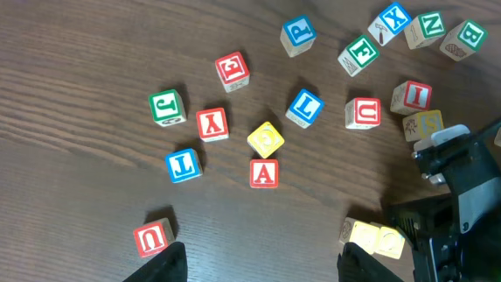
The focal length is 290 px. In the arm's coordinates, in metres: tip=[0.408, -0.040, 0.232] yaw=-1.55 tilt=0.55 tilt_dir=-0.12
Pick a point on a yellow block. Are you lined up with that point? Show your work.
Yellow block: pixel (265, 140)
Where the gripper would land: (242, 204)
Gap right in the image ≈ 0.023 m
Gap up in the image ≈ 0.071 m
Image right, in the arm's axes = (cos(yaw), sin(yaw)) = (cos(-1.55), sin(-1.55)) = (0.021, -1.000)
Image up, in the arm's axes = (-sin(yaw), cos(yaw)) = (1.000, 0.021)
Move = gap right × image right + gap up × image up = 0.023 × (0.021, -1.000) + 0.071 × (1.000, 0.021) = (0.071, -0.022) m
Target = tip + move = (0.408, -0.040) + (0.071, -0.022) = (0.479, -0.062) m
Length of the move = √(0.071² + (-0.022)²) = 0.074 m
Lined up (within 0.02 m)? 0.074 ≥ 0.02, so no
